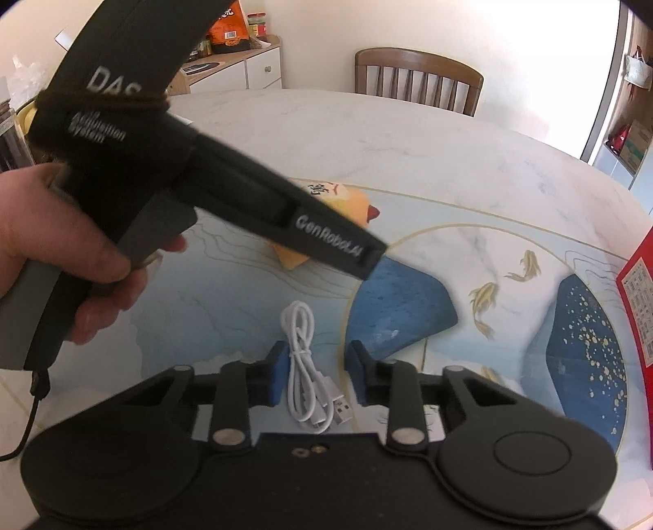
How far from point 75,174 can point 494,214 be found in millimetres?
319

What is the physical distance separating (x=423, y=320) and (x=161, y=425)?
168 millimetres

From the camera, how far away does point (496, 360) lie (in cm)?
16.7

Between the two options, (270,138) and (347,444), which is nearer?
(347,444)

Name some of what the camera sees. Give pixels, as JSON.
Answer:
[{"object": "coiled white USB cable", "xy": [308, 367]}]

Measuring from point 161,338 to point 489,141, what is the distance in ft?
1.578

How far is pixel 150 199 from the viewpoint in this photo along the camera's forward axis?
0.102 metres

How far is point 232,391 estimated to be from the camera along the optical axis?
3.04 inches

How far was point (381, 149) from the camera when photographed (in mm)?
332

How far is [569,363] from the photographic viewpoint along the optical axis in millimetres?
160

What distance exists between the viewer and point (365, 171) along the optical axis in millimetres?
298

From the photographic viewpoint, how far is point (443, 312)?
0.631ft

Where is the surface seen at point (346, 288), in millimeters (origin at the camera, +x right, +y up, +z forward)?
(18, -6, 204)

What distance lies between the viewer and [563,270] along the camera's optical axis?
8.49 inches

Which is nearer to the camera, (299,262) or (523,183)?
(299,262)

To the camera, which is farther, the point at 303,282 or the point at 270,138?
the point at 270,138

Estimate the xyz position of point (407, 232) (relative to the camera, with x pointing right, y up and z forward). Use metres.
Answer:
(0.072, 0.038, 0.240)

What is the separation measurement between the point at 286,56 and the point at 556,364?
4.069 ft
